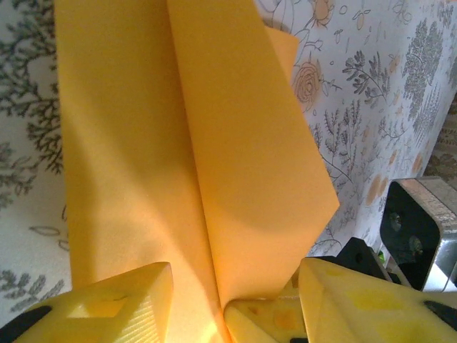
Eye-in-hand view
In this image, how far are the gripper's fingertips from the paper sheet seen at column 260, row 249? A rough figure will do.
0.03 m
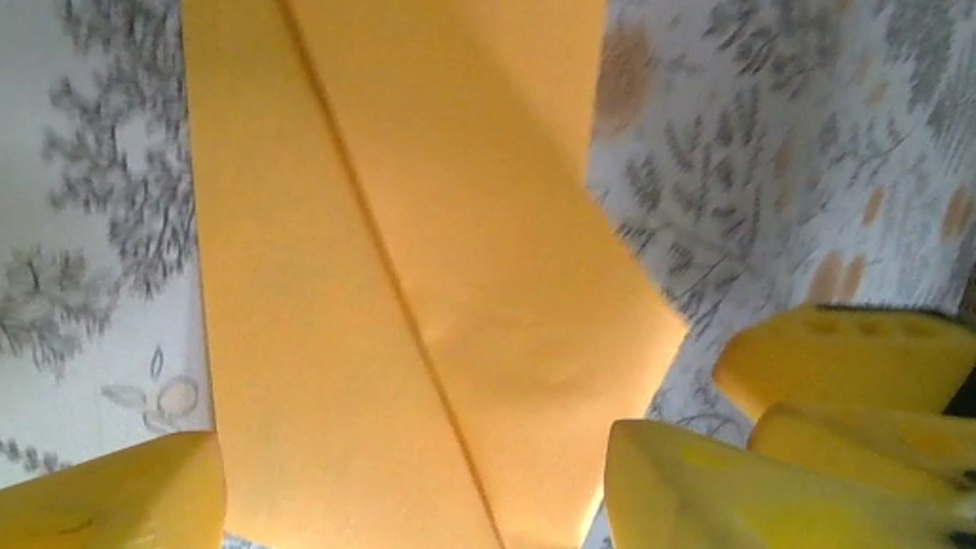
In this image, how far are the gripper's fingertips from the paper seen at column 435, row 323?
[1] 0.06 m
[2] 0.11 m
[1] 0.06 m
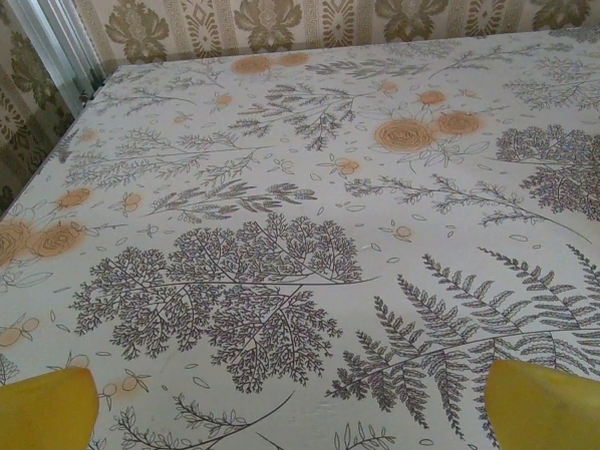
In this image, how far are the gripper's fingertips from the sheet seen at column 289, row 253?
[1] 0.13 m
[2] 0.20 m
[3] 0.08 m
[1] 0.13 m
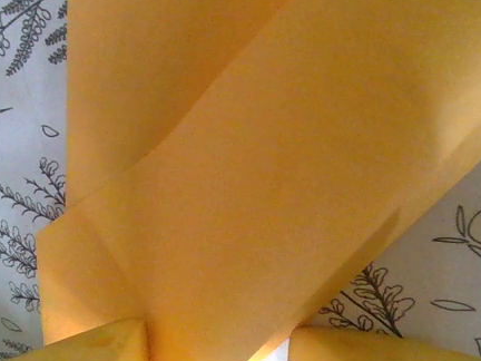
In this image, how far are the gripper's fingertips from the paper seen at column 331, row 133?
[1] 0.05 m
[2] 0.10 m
[1] 0.05 m
